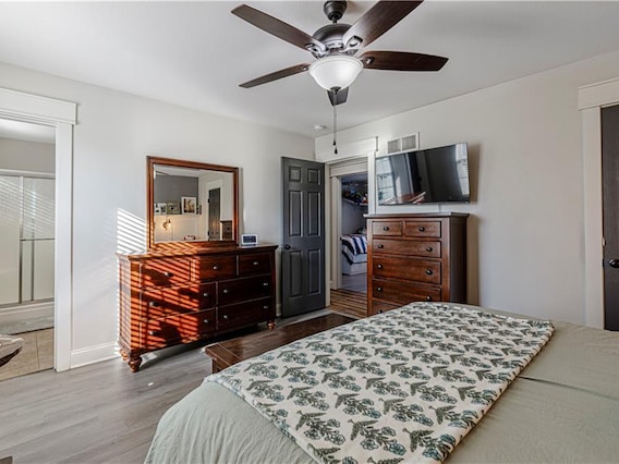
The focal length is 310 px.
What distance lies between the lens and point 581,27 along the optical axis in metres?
2.12

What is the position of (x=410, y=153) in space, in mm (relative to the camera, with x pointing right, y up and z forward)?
(1064, 842, 3389)

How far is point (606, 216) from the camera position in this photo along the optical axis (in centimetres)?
245

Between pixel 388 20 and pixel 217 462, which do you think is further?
pixel 388 20

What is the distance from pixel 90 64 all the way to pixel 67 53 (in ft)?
0.58

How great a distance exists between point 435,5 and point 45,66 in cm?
293

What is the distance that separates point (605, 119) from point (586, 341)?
6.50 ft

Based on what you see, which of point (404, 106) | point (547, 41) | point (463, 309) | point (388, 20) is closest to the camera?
point (388, 20)

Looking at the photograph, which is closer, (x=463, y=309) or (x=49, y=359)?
(x=463, y=309)

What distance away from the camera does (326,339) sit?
1.37 metres

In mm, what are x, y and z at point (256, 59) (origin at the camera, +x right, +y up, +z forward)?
(-408, 1322, 2381)

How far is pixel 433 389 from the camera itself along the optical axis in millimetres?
949

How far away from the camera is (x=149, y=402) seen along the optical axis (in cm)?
214

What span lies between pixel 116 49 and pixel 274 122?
2.00 metres

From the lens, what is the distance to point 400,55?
1748 mm

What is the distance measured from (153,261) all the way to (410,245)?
7.79 ft

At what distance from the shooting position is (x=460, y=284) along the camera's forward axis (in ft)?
9.92

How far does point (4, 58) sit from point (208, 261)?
2.24 meters

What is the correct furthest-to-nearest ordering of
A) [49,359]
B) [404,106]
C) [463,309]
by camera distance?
1. [404,106]
2. [49,359]
3. [463,309]

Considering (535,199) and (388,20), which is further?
(535,199)

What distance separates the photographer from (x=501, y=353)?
1.22 m

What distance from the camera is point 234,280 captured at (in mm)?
3242

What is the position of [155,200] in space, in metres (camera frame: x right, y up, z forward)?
(-1.58, 0.32, 3.13)
